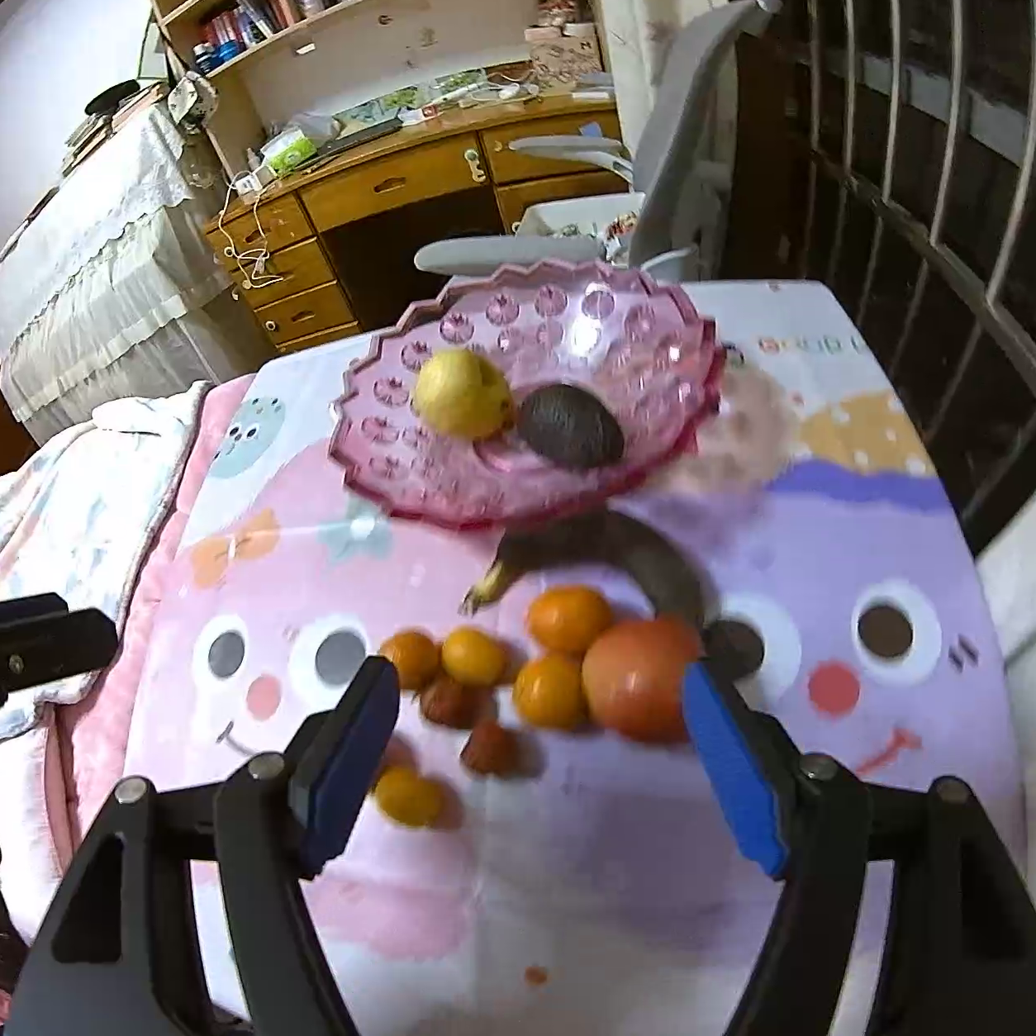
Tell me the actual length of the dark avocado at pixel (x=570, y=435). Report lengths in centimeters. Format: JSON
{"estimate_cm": 7.7}
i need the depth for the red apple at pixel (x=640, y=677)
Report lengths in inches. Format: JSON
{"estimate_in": 8.4}
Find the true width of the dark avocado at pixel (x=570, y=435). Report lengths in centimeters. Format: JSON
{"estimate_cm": 5.2}
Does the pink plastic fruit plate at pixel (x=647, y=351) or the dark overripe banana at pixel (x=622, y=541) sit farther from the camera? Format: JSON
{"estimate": "pink plastic fruit plate"}
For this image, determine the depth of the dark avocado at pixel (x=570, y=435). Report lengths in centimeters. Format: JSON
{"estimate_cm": 30.8}
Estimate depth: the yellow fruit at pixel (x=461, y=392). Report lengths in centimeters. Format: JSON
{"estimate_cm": 33.6}
